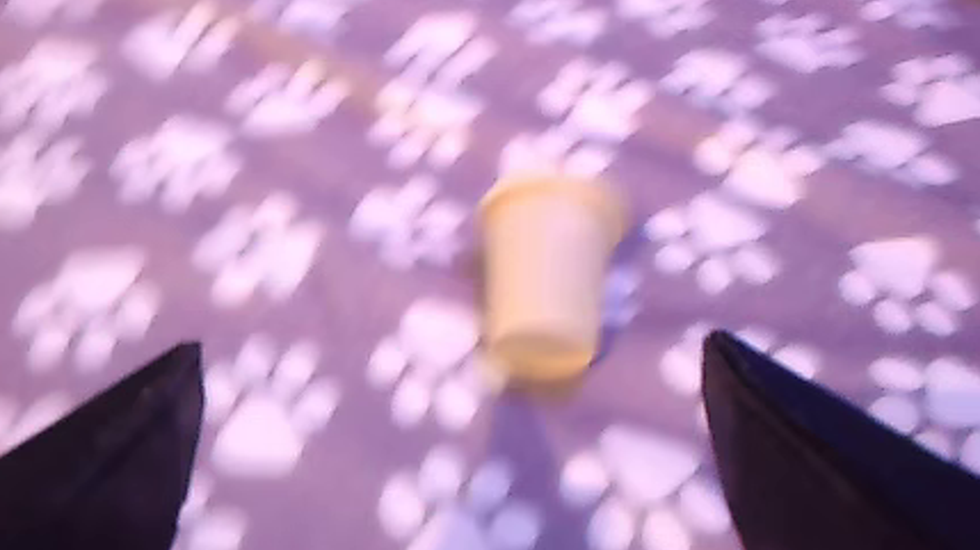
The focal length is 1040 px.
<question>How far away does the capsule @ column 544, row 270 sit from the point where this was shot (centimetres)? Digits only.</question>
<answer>24.3</answer>
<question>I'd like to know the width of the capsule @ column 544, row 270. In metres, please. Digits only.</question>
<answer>0.028</answer>
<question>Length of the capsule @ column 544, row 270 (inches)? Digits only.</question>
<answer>1.9</answer>
